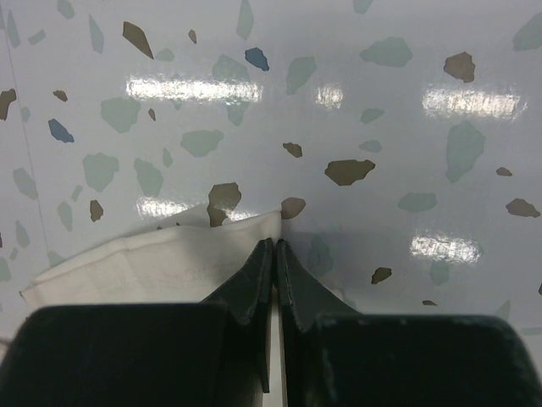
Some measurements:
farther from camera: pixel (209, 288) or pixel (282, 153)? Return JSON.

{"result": "pixel (209, 288)"}

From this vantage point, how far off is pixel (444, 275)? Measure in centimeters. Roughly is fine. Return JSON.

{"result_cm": 14}

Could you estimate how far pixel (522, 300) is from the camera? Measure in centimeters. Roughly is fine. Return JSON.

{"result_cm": 13}

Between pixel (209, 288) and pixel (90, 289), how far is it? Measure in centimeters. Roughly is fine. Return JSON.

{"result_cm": 7}

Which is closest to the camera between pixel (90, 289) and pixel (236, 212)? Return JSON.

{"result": "pixel (236, 212)"}

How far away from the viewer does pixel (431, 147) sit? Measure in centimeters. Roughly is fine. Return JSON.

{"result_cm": 12}

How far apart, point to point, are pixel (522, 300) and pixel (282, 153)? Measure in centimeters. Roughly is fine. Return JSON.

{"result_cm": 11}

